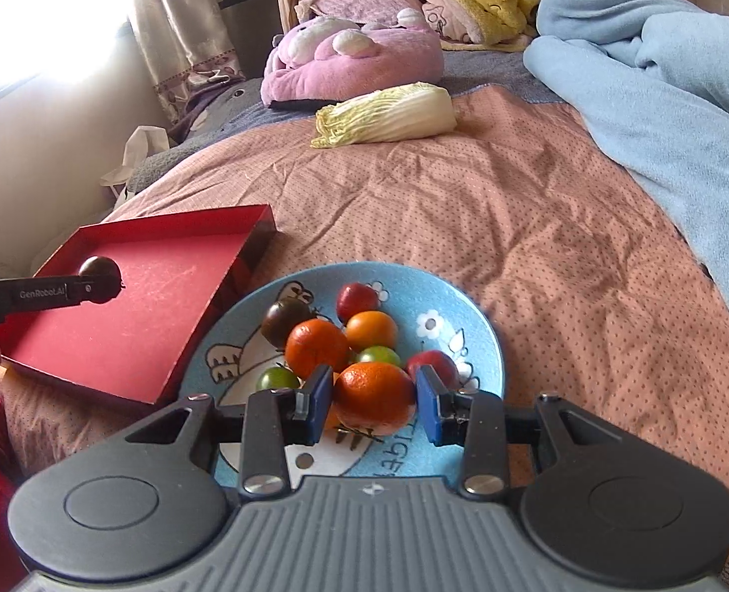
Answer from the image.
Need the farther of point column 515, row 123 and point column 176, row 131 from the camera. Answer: point column 176, row 131
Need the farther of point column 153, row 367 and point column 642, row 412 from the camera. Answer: point column 153, row 367
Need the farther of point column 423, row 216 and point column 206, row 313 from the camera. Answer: point column 423, row 216
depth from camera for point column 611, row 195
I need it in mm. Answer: 324 millimetres
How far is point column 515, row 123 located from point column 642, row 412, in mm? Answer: 385 millimetres
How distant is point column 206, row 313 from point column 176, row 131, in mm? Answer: 1373 millimetres
